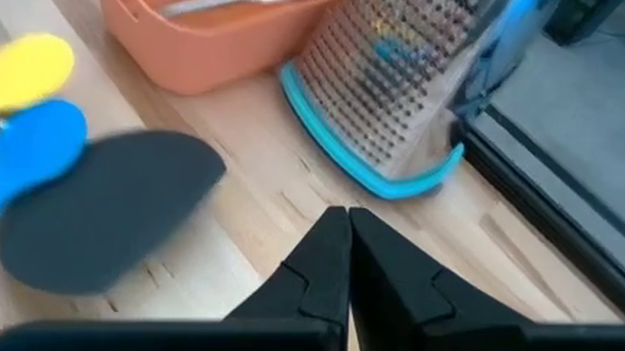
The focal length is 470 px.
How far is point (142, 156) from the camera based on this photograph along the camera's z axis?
0.30 meters

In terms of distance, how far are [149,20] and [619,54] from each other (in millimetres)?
3080

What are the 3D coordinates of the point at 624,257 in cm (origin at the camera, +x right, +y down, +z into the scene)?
(112.6, 29.6, 172.8)

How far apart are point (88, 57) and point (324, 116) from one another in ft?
0.62

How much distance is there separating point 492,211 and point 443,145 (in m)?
0.09

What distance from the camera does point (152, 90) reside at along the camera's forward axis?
14.18 inches

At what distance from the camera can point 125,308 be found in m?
0.27

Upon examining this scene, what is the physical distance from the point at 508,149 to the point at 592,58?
1131 mm

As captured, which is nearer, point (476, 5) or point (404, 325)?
point (404, 325)

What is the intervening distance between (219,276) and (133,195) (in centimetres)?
7.2

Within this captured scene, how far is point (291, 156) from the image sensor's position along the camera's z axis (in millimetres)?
368

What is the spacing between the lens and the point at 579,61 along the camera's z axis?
8.140 feet

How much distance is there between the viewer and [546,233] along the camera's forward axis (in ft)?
1.33

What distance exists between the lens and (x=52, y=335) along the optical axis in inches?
1.37

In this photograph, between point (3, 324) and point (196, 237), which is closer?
point (3, 324)

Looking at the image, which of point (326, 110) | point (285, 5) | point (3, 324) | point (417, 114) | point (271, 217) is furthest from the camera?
point (285, 5)

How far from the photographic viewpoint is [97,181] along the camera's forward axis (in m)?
0.28

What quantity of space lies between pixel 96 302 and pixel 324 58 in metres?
0.22

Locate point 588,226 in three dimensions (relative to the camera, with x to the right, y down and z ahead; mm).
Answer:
(1022, 186, 1768)

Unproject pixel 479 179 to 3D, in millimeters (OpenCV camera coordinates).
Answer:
(148, 3, 421)

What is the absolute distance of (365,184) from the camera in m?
0.35

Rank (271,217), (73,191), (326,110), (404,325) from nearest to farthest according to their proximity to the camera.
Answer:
(404,325) → (73,191) → (271,217) → (326,110)

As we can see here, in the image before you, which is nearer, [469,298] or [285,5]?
[469,298]
